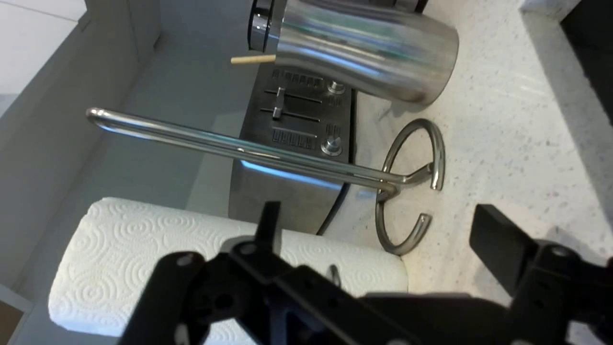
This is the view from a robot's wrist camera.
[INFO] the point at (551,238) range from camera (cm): 18.3
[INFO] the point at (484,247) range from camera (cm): 14.8
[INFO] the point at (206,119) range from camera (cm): 88.9
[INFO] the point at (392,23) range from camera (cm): 31.7
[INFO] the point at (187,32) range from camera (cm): 96.9
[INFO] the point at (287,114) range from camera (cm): 59.8
